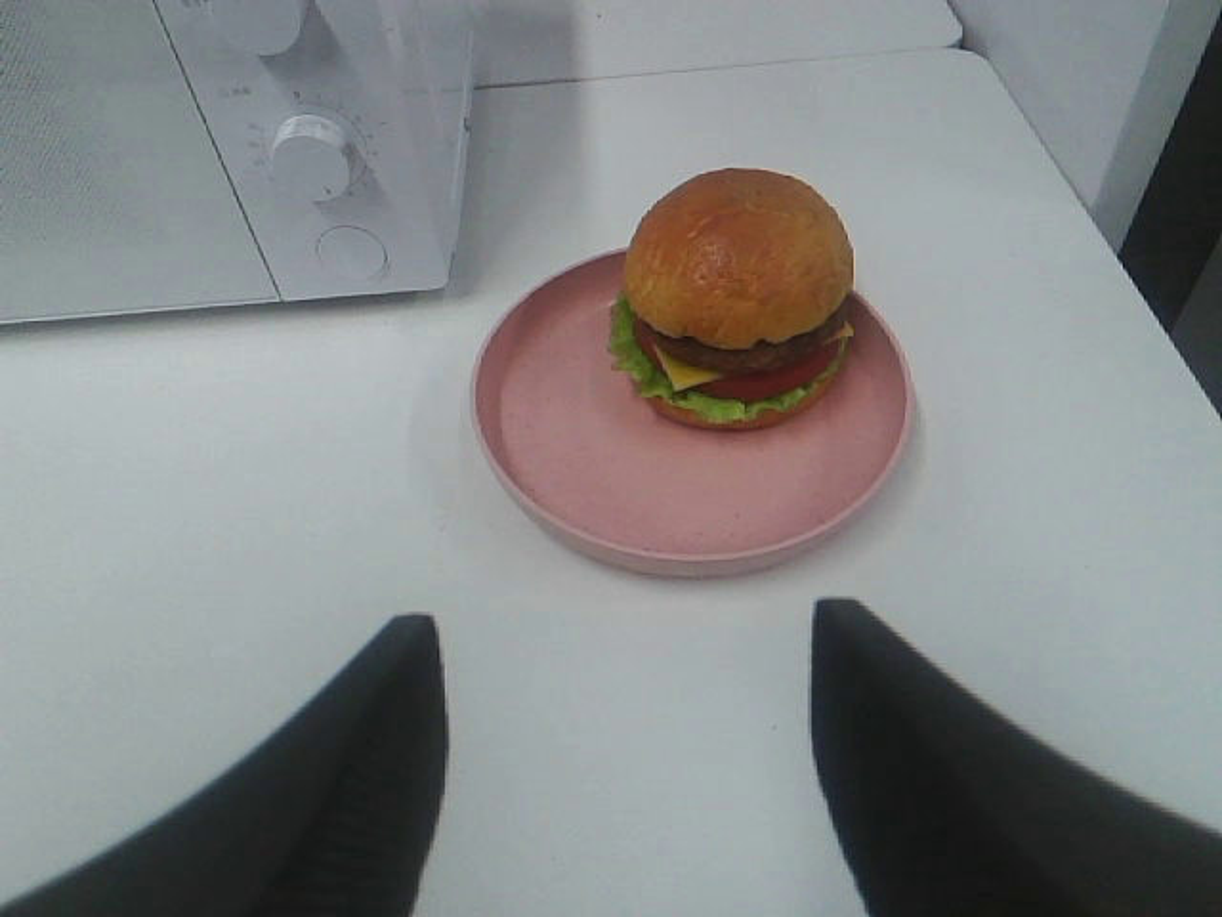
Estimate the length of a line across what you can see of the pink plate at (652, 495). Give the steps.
Actual span: about 19.9 cm
Opposite edges: (474, 384), (895, 460)
Apparent span = sqrt((895 - 474)^2 + (460 - 384)^2) = 428 px
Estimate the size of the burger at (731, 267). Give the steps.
Actual span: about 11.6 cm
Opposite edges: (731, 169), (731, 428)
Apparent span = 428 - 169 = 259 px
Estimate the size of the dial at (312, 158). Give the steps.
Actual span: about 3.9 cm
Opposite edges: (272, 158), (359, 158)
Apparent span = 359 - 272 = 87 px
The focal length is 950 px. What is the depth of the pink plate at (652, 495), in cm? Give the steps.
Distance = focal length * actual span / apparent span = 950 * 19.9 / 428 = 44.2 cm
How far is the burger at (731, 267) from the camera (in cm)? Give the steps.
Distance = focal length * actual span / apparent span = 950 * 11.6 / 259 = 42.5 cm
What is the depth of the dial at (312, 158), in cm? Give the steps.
Distance = focal length * actual span / apparent span = 950 * 3.9 / 87 = 42.6 cm
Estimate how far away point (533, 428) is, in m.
0.469
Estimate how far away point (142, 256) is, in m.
0.501
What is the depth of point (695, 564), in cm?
39.4
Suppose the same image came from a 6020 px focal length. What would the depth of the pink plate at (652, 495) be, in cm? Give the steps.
Distance = focal length * actual span / apparent span = 6020 * 19.9 / 428 = 279.9 cm
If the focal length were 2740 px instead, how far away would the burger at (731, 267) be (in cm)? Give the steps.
Distance = focal length * actual span / apparent span = 2740 * 11.6 / 259 = 122.7 cm
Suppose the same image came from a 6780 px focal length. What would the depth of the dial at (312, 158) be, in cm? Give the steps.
Distance = focal length * actual span / apparent span = 6780 * 3.9 / 87 = 303.9 cm
